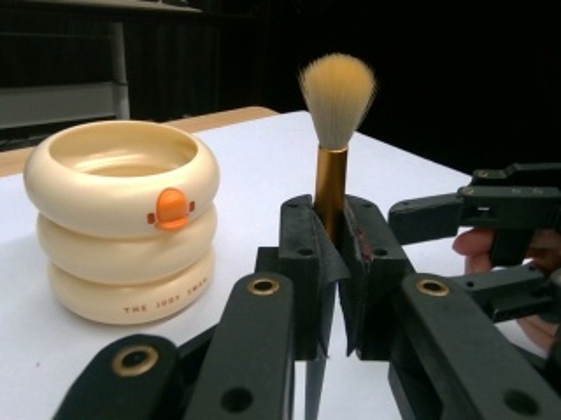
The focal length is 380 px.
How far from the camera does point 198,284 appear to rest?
0.797 feet

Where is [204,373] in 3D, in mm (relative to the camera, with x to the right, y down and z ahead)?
(-10, 23, 52)

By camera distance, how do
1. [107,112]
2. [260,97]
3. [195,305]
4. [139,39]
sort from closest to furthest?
[195,305], [260,97], [107,112], [139,39]

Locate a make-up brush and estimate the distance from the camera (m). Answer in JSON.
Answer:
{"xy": [337, 97], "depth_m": 0.087}

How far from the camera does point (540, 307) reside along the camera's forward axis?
0.487 feet

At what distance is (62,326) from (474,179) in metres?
0.255

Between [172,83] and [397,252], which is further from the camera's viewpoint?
[172,83]

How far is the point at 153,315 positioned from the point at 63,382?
54 mm

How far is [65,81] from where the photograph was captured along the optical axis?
5.189 feet

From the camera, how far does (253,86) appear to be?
1.491 metres

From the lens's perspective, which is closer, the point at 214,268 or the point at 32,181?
the point at 32,181

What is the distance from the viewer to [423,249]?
348 millimetres

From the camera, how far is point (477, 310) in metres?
0.064

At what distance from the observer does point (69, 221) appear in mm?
188

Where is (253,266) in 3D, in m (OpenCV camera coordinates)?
(-0.021, 0.044, 0.295)

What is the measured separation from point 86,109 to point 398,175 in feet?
5.174

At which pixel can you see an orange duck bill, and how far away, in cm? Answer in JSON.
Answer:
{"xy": [172, 209], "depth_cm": 19.1}

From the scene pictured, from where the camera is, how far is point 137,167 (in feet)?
0.836

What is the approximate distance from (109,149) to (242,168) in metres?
0.204
